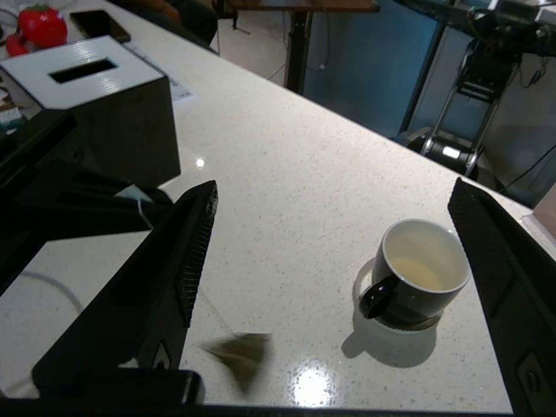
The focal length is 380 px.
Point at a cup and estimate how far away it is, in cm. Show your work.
Position in the image: (421, 271)
Edge pixels: (403, 322), (437, 224)
Size in pixels = sqrt((437 - 403)**2 + (322 - 224)**2) = 104 px
Physical size ~ 10.5 cm
Distance = focal length * physical size / size in pixels = 380 * 10.5 / 104 = 38.4 cm
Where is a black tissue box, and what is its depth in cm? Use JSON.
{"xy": [99, 101], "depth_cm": 38.1}
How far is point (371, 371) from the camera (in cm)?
36.9
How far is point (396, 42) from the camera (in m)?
1.67
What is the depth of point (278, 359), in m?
0.37
